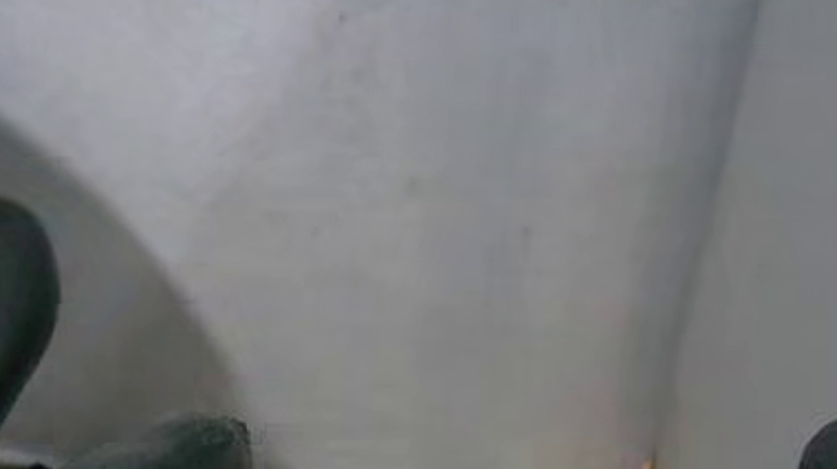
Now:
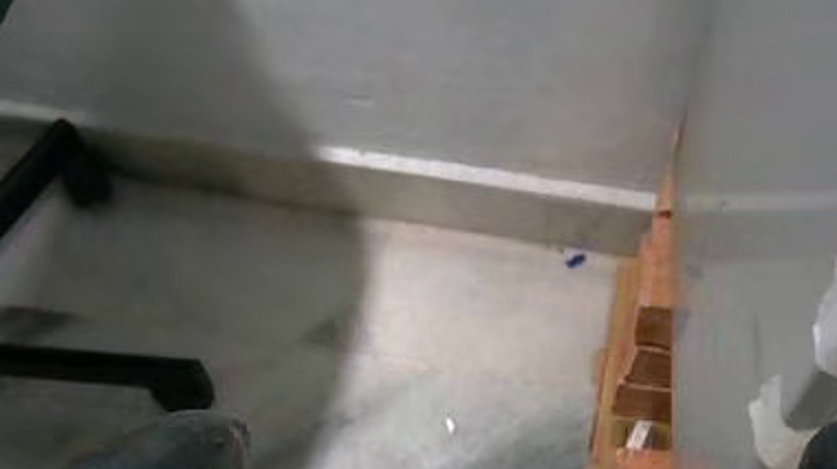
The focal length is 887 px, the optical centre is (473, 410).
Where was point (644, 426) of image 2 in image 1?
out of view
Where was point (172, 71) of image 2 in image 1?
[155, 419]
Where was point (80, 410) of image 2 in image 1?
out of view
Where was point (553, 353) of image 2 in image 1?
out of view
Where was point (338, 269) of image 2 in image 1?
out of view
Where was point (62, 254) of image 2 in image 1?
out of view
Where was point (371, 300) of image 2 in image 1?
out of view
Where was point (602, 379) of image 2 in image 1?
out of view
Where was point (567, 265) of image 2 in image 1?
out of view
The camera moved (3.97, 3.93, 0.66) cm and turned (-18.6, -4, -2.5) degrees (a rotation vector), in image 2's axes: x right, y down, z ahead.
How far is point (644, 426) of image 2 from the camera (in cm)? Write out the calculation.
Same point in image 1: out of view, so can't triangulate
Depth ≈ 80.7 cm
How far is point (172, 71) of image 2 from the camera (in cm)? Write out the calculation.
Same point in image 1: (155, 419)
Lens distortion: small
Without the rotation = (155, 419) rotated by (18.6, 4, 2.5) degrees = (215, 111)
Shift in x = 215 - 172 = 43 px
Pixels from centre = 215 - 473 = -258 px
Depth = (focal length × move right - pixels from centre × move ahead) / shift = (887 × 3.97 - (-258) × 0.66) / 43 = (3521.39 - (-170.28)) / 43 = 3691.67 / 43 = 85.9 cm
